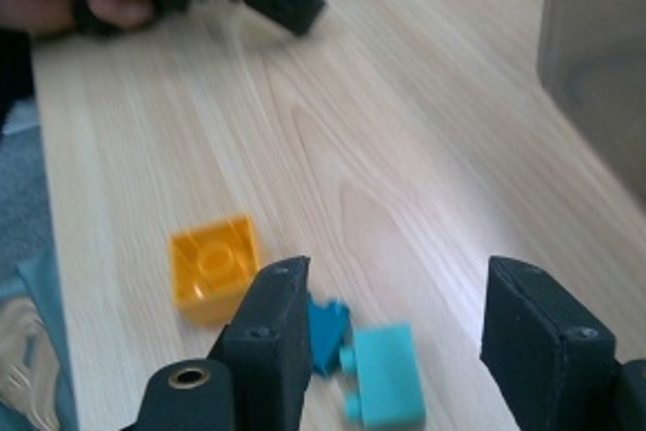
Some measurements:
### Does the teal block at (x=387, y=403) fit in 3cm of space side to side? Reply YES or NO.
YES

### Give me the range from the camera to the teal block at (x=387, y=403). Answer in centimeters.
Close to 14.7cm.

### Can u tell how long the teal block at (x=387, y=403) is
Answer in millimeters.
It's 30mm long.

